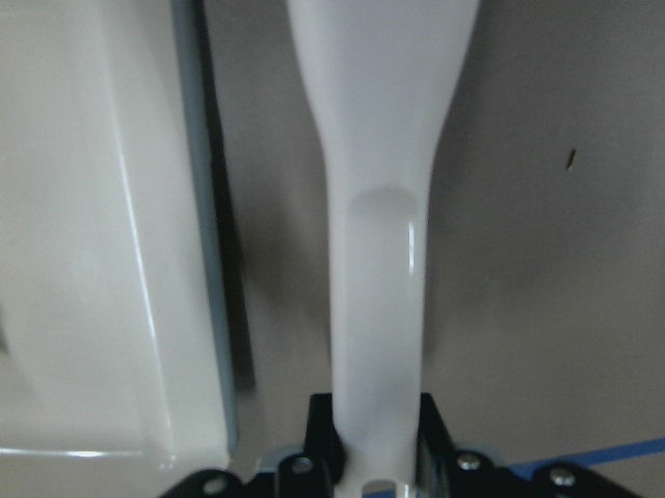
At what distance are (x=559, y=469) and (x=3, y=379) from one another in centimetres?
17.2

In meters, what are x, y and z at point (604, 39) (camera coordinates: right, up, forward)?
(0.079, 0.062, 0.140)

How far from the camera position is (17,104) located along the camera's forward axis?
0.128 m

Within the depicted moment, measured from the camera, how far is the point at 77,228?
0.474 feet

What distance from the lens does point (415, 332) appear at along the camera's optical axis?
0.406ft

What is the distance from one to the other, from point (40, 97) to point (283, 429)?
139 millimetres

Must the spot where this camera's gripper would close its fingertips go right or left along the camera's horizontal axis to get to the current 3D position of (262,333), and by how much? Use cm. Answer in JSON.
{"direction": "left", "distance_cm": 3.7}

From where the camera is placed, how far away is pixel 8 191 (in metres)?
0.137

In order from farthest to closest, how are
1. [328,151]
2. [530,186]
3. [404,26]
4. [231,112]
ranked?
[530,186]
[231,112]
[328,151]
[404,26]

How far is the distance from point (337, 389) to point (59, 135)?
0.103 metres

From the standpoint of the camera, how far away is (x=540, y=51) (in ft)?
0.458

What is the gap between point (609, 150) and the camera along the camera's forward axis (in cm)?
15.6

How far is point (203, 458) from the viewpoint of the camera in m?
0.189

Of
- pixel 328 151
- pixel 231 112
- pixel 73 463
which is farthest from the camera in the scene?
pixel 73 463

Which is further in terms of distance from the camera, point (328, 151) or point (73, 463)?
point (73, 463)

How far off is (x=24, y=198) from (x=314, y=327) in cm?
9.8

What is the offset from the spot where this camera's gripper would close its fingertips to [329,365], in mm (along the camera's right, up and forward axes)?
(-14, 15, 18)

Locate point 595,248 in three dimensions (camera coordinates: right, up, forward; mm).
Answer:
(93, 1, 171)

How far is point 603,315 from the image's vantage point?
0.185 meters

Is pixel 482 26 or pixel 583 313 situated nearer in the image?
pixel 482 26

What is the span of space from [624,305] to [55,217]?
0.201 meters

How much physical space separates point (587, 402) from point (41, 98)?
0.227m

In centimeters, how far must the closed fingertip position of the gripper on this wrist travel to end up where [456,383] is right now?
4.7

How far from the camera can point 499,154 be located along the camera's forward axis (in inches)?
5.96

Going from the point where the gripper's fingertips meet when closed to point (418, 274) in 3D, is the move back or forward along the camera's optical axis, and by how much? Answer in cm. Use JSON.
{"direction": "back", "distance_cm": 4.1}

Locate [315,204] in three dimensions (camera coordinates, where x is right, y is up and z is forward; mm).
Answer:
(-6, 14, 151)

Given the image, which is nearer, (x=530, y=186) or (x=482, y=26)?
(x=482, y=26)
